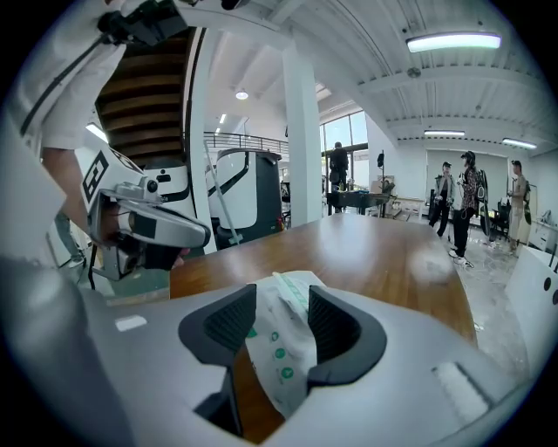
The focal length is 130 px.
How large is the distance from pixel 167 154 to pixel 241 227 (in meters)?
2.062

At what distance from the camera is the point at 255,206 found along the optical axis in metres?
1.333

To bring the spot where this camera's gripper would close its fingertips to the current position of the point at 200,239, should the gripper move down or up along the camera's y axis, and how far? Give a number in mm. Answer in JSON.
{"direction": "up", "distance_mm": 34}

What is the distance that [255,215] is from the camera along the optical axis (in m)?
1.344

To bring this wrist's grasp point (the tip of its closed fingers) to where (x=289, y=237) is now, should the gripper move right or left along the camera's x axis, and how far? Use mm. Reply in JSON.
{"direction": "right", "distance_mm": 40}

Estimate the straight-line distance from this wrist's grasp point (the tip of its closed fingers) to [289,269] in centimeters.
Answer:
20.4

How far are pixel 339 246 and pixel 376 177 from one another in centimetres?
609.0

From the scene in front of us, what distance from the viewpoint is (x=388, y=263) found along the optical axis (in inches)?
10.80

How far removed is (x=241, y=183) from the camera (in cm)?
123.8

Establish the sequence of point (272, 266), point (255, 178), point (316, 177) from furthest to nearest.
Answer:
point (255, 178) > point (316, 177) > point (272, 266)

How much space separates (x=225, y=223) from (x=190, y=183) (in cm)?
76.3

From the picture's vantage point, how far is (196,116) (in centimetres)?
69.7

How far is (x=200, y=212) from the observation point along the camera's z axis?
86.3 centimetres

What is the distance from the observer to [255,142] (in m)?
6.445

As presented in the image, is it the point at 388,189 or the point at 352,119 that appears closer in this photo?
the point at 388,189

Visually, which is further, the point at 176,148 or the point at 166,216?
the point at 176,148

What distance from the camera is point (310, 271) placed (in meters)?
0.287

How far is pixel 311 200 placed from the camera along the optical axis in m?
1.141

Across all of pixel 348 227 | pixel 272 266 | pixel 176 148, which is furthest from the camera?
pixel 176 148

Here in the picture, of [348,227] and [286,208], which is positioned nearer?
[348,227]

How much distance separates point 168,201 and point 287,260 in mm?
1567

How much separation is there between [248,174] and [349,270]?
1.232m

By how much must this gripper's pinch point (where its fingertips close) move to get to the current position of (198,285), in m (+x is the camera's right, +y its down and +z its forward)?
(-0.170, 0.086, 0.134)

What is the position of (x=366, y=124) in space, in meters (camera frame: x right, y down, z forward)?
(3.767, -4.205, 4.364)

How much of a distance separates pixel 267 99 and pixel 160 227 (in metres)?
8.101

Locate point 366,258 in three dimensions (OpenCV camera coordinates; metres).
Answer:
(0.232, 0.102, 0.310)

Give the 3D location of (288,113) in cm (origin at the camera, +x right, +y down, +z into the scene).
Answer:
(7.7, -105.0, 107.2)
